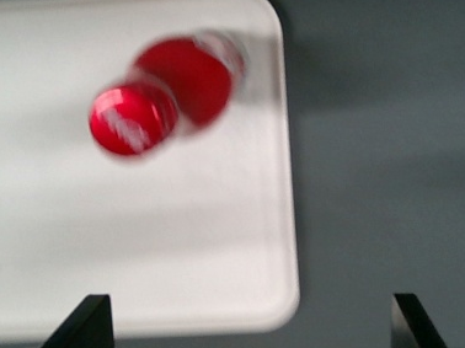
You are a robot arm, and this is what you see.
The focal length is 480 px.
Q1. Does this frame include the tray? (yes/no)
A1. yes

